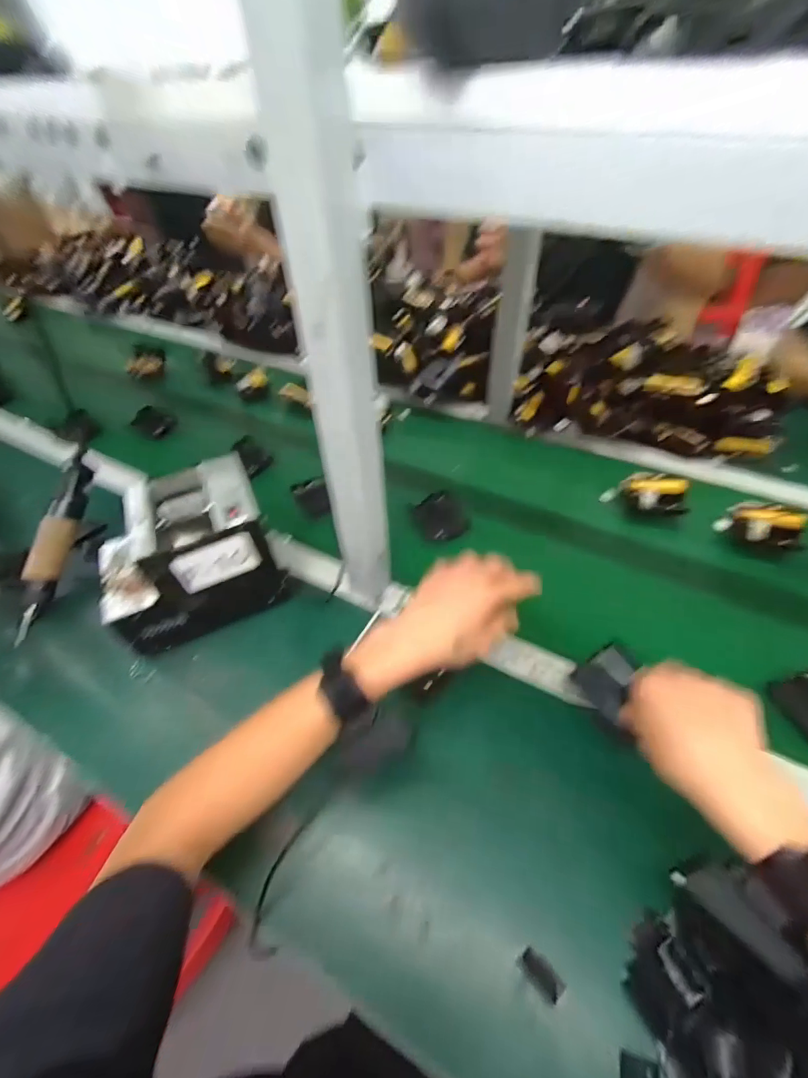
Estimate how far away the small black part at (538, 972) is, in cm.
33.6
